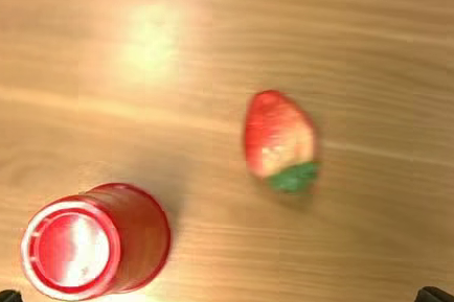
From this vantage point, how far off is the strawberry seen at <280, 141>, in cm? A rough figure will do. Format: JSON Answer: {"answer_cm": 31}
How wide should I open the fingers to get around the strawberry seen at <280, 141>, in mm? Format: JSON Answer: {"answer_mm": 59}
